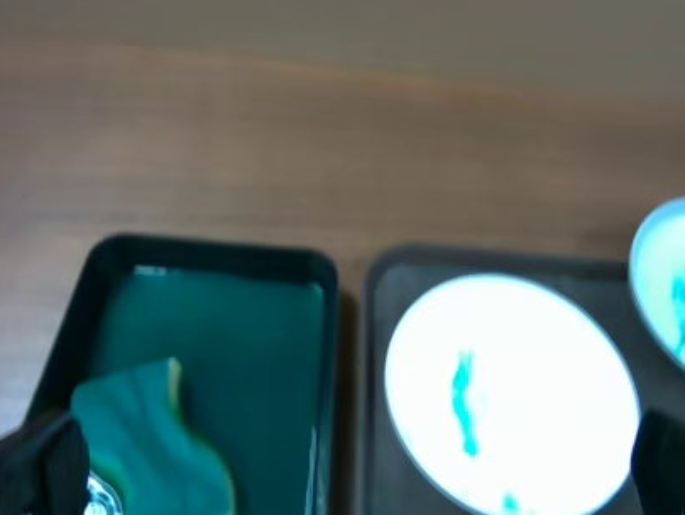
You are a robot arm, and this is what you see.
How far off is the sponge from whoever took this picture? 32.5 cm
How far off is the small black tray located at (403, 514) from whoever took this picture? 35.4 cm
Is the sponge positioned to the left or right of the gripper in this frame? left
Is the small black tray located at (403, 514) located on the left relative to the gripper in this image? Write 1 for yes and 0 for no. 0
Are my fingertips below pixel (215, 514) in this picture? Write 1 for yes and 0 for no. 0
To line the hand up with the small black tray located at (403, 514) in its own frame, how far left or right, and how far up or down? right 2.7 cm; down 24.0 cm
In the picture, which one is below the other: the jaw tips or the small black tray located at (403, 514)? the small black tray located at (403, 514)
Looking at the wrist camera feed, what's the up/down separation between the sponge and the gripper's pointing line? down 19.3 cm
